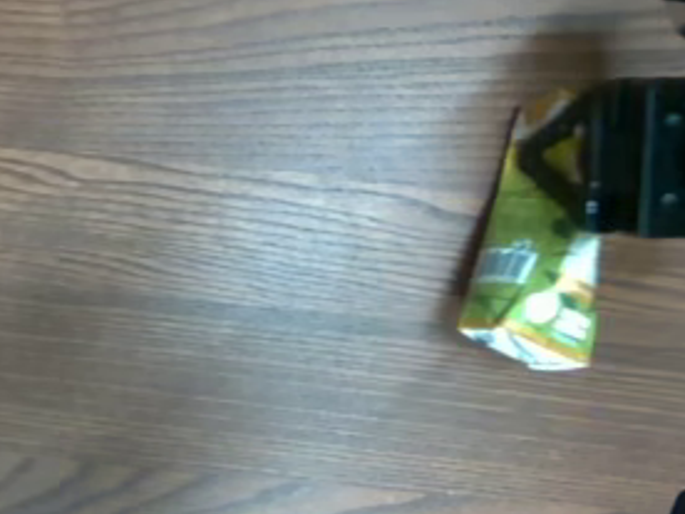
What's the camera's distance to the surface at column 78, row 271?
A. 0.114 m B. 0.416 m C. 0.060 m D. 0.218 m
B
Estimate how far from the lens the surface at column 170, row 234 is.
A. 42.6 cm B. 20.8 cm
A
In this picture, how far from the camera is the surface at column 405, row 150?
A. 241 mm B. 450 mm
B
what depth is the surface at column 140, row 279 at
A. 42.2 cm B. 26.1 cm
A
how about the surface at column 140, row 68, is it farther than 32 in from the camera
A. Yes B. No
B
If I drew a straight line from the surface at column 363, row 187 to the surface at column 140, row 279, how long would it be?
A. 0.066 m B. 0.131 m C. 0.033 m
B
